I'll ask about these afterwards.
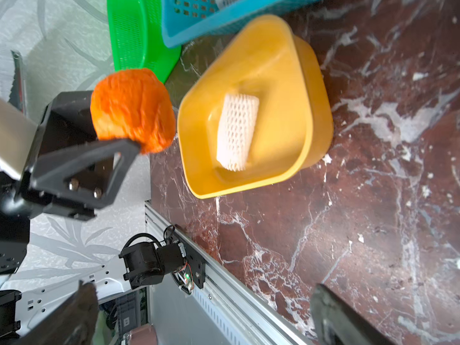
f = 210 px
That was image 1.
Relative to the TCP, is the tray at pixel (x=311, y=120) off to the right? Yep
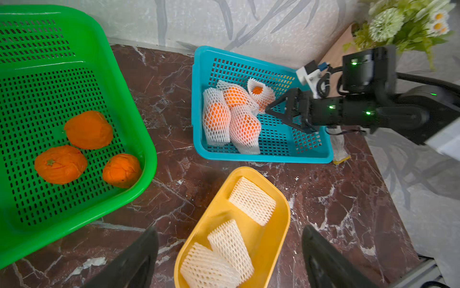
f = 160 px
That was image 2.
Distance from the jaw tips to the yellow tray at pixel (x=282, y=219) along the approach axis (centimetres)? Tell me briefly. 19 centimeters in the pointing direction.
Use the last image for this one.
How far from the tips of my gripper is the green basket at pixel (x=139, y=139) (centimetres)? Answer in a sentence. The fingertips are 25 centimeters from the green basket at pixel (x=139, y=139).
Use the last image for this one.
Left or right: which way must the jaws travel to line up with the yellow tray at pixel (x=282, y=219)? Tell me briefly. Confirmed: right.
